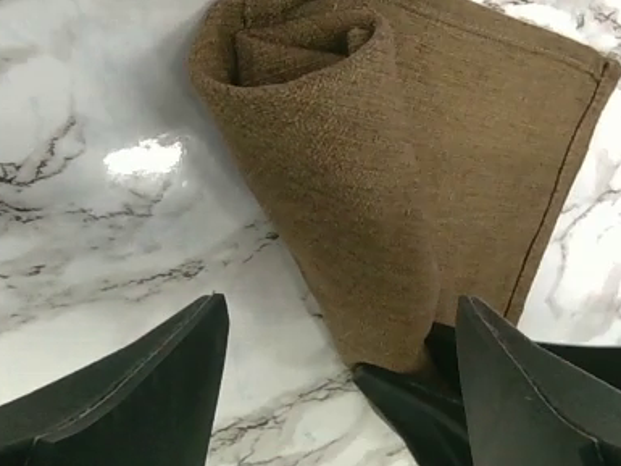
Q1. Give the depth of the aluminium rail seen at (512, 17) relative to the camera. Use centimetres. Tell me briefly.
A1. I'd need a view that shows the aluminium rail, and this one doesn't.

